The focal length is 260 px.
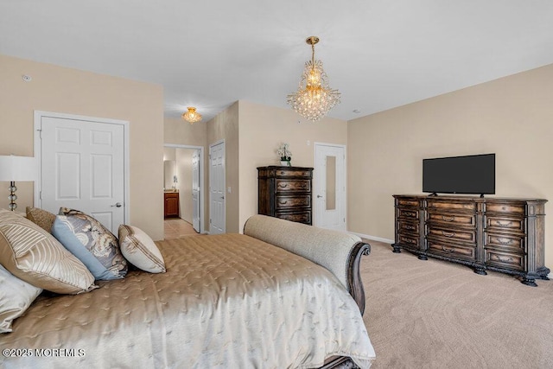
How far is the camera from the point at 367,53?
309 centimetres

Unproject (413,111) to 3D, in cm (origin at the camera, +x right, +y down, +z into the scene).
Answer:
(255, -135, 489)

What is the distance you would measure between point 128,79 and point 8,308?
3.68 m

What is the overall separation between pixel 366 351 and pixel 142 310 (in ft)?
4.09

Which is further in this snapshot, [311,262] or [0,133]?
[0,133]

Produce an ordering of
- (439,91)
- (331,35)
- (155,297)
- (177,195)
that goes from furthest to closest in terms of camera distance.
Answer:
(177,195) > (439,91) > (331,35) > (155,297)

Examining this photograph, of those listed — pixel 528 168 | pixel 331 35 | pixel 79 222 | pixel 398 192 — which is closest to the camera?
pixel 79 222

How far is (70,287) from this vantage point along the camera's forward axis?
119 cm

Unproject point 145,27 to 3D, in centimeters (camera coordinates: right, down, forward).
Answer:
(-129, -155, 259)

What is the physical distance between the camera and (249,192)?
190 inches

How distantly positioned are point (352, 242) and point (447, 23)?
2.41 meters

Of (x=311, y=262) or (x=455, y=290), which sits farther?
(x=455, y=290)

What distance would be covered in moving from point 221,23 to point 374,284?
325 centimetres

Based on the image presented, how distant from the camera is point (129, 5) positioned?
2.27 m

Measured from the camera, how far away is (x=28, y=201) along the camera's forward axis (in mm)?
3232

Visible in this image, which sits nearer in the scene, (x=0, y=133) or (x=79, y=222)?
(x=79, y=222)

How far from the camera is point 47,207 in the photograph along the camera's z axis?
11.0 feet

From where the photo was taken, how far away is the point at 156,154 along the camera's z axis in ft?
13.3

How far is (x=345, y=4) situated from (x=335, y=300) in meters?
2.36

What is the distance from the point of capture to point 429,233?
412cm

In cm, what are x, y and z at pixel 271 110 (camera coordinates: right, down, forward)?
(-9, -145, 512)

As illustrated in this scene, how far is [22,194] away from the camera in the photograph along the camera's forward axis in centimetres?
321

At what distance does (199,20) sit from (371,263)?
3743mm
